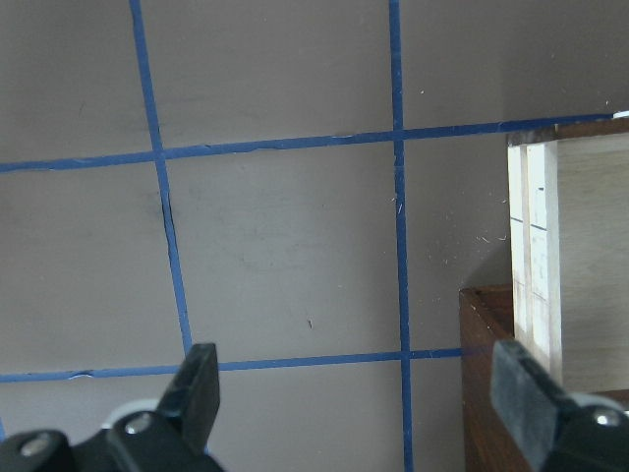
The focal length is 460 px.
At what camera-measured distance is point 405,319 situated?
493 millimetres

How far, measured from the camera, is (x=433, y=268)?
1.573 ft

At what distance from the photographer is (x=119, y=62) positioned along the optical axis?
435 mm

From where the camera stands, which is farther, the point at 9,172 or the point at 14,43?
the point at 9,172

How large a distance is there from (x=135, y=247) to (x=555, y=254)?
39.0 cm

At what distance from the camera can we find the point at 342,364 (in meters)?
0.507

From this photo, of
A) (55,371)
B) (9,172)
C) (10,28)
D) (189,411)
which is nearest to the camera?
(189,411)

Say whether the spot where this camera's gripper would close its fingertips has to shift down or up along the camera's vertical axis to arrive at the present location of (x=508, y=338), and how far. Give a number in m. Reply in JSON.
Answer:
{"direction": "down", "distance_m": 0.045}

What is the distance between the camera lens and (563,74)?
433 millimetres

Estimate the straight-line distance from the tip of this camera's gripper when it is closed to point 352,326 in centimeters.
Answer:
34.3

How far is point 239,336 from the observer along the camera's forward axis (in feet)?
1.644

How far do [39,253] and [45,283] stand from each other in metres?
0.034

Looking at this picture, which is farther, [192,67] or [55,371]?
[55,371]

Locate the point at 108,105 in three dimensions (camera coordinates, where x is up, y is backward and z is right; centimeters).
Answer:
(12.5, -44.5, -20.7)

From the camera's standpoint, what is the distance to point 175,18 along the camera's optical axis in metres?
0.425

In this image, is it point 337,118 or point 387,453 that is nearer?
point 337,118

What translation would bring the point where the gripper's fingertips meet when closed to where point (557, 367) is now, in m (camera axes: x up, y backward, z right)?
(-0.056, -0.168, 0.156)

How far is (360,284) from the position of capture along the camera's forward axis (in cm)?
48.5

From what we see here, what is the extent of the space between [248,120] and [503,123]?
0.247 meters

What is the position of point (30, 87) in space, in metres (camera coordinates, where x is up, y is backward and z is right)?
(0.143, -0.441, -0.281)

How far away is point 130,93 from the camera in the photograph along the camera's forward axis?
44.2cm

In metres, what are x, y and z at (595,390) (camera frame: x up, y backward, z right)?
(-0.125, -0.367, 0.219)

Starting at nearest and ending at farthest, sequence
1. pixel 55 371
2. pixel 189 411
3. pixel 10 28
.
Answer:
pixel 189 411, pixel 10 28, pixel 55 371

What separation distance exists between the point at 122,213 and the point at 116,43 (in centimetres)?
16.3

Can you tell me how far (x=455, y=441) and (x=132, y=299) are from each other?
39.6cm

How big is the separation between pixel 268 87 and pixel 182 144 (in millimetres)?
102

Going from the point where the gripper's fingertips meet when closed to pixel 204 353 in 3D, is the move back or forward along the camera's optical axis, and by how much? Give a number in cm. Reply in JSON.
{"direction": "back", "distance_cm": 2.7}
